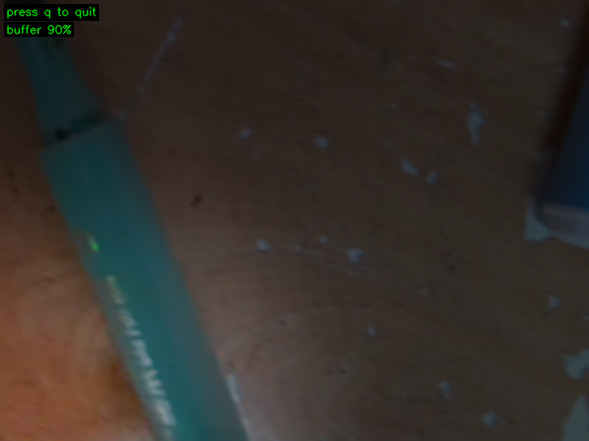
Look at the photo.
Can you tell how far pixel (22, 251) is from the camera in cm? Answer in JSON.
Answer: {"value_cm": 9.9}
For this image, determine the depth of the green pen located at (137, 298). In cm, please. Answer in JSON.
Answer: {"value_cm": 9.7}
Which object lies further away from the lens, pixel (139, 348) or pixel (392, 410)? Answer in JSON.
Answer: {"value": "pixel (392, 410)"}
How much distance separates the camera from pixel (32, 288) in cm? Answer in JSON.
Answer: {"value_cm": 10.0}
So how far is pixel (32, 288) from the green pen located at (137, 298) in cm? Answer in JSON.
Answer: {"value_cm": 2.1}
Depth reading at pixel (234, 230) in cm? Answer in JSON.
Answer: {"value_cm": 11.6}
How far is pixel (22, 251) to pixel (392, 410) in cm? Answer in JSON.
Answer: {"value_cm": 8.5}
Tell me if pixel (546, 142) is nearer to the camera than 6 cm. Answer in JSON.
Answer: {"value": false}
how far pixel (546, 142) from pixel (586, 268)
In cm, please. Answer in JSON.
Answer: {"value_cm": 3.1}
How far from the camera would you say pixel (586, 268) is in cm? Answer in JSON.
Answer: {"value_cm": 15.7}
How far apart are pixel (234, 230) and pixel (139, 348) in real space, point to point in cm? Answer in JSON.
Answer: {"value_cm": 2.9}
